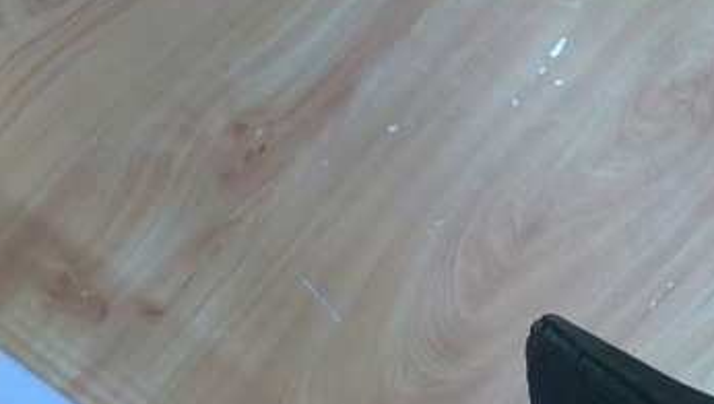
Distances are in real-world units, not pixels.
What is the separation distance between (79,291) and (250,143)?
88 mm

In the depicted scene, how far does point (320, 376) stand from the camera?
34.4 cm

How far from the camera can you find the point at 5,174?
13.16 inches

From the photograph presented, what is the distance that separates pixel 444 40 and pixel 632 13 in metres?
0.072

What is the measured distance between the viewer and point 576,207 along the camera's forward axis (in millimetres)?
351

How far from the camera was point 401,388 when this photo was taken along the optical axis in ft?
1.135

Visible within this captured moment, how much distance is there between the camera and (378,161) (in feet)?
1.133

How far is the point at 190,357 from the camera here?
0.340 m

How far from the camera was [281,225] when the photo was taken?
1.124 feet

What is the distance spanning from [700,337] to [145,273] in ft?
0.703

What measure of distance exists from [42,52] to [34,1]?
0.067 feet

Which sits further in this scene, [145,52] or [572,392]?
[145,52]

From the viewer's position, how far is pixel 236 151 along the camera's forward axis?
0.341 m

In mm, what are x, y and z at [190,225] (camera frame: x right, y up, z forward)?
(-65, -9, 340)

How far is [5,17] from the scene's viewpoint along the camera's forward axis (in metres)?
0.334

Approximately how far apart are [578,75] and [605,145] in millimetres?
29

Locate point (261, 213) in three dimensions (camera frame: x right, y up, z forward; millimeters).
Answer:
(-38, -4, 342)

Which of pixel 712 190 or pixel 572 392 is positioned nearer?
pixel 572 392

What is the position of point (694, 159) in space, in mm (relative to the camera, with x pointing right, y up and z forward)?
(127, 16, 354)

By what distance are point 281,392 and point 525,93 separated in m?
0.148
